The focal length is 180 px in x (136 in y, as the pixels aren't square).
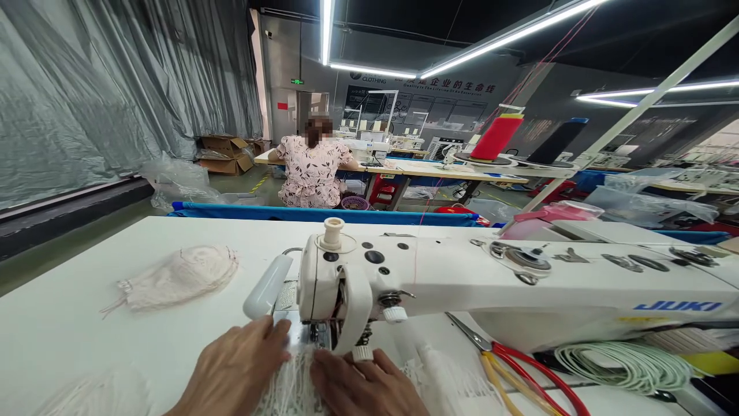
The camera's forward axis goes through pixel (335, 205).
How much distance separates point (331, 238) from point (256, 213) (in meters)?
0.531

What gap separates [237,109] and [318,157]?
366.2 cm

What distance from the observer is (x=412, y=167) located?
148.4cm

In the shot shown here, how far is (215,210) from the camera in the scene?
0.608m

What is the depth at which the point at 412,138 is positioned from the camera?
2.784m

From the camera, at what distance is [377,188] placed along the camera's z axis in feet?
7.020

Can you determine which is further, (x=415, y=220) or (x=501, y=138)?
(x=415, y=220)

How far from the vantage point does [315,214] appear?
0.645 meters

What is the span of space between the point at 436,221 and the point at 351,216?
1.143 ft

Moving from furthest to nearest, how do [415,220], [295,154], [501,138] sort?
[295,154] > [415,220] > [501,138]

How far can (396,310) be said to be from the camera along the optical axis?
4.60 inches

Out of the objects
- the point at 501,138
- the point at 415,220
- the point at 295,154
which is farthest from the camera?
the point at 295,154

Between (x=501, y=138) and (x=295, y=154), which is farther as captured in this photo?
(x=295, y=154)

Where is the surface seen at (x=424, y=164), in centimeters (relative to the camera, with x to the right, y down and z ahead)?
(79.0, -48.4, 159.4)

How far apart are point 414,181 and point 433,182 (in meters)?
0.248

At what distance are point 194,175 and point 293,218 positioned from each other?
1.876 meters

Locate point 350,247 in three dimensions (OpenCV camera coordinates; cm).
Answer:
(1.4, 4.9, 16.0)

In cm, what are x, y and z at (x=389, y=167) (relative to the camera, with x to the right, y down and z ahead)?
(42.6, -39.3, 139.6)

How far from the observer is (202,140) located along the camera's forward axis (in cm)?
247.1

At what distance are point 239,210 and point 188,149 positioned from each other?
2547 millimetres

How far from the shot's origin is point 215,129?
293.3cm

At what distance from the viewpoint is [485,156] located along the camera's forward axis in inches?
14.76
